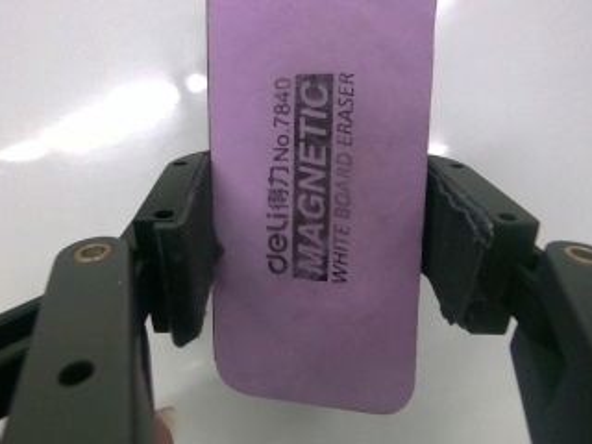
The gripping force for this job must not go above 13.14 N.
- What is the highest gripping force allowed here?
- 13.14 N
- In this picture, how far from the camera is the surface at [415, 73]? Give it in millimetres. Answer in a sentence.
- The surface at [415, 73] has a depth from the camera of 96 millimetres.
- Check whether the distance from the camera to the surface at [265, 113] is below 70 millimetres.
- no
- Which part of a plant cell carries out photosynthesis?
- The chloroplast
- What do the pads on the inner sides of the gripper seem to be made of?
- Black foam or rubber
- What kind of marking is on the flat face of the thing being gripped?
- Dark printed lettering
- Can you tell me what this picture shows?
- A dark two-fingered gripper is holding a purple magnetic whiteboard eraser in front of a shiny pale surface.
- What is the direct line distance between the surface at [95, 272] and the purple eraser at [322, 185]? Give it in millimetres. Answer in a sentence.
- A string stretched from the surface at [95, 272] to the purple eraser at [322, 185] would measure 56 millimetres.
